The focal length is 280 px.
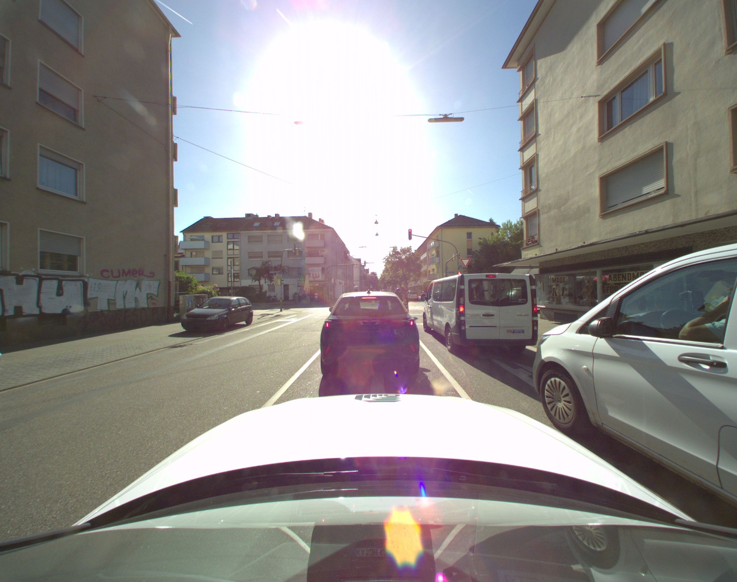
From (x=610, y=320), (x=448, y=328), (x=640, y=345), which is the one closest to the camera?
(x=640, y=345)

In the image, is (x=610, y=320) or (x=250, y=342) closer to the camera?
(x=610, y=320)

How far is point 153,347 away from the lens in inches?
330

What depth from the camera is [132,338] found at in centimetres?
973

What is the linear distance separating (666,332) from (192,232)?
57.5m

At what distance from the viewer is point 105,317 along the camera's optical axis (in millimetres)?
11150

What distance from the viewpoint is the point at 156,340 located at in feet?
31.0

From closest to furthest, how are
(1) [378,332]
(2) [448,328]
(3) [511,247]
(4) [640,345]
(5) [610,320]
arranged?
(4) [640,345] → (5) [610,320] → (1) [378,332] → (2) [448,328] → (3) [511,247]

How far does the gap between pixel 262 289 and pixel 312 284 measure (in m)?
8.76

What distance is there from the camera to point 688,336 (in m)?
1.86

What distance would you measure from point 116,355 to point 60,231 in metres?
5.92

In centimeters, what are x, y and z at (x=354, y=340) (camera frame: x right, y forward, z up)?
(-31, 456, -83)

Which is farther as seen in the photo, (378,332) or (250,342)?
(250,342)

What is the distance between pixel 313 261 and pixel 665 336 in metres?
45.8

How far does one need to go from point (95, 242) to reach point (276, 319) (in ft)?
28.0

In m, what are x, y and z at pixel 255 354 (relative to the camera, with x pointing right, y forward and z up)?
(-3.00, 6.99, -1.64)

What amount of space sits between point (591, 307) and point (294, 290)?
47583mm

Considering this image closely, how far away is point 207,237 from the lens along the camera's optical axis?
157 feet

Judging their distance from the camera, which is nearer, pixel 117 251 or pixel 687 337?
pixel 687 337

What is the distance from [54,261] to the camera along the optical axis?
10.2 m

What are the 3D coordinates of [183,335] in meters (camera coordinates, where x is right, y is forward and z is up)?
(-7.29, 10.58, -1.75)

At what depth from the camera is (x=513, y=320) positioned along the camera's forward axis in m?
6.26

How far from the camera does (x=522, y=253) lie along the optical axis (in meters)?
15.4
